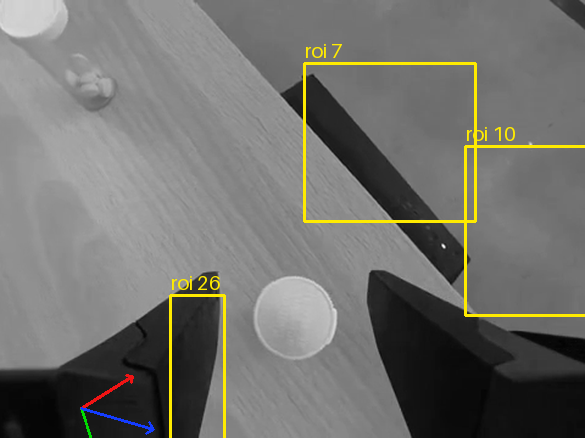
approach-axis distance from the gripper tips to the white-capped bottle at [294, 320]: 1 cm
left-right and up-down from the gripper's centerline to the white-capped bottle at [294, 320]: Left: 0 cm, then down: 2 cm
